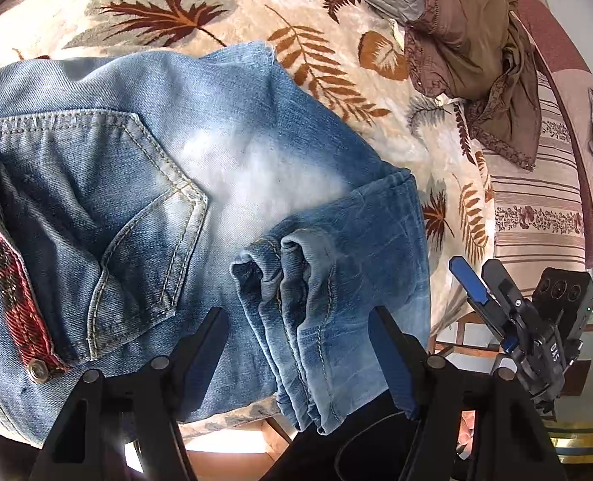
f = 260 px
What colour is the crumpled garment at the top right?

It is brown.

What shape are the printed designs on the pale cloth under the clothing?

Leaf shapes

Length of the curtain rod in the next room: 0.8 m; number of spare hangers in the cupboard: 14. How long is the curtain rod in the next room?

0.8 m

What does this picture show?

A gripper is reaching over a partly folded piece of denim clothing on a leaf-patterned cloth, with a brown garment and another gripper off to the right.

From where this photo was taken, how far away is the point at (278, 197), in metres? No need to be exact.

roughly 0.16 m

Depth to the jeans at (193, 203), please. Answer in metres. No need to be exact.

roughly 0.12 m

What's the distance to the point at (471, 52) from the camera position, in metres? No need to be exact.

roughly 0.27 m

quick q: the back pocket at (143, 220) under 0.21 m from the cam? Answer yes or no.

yes

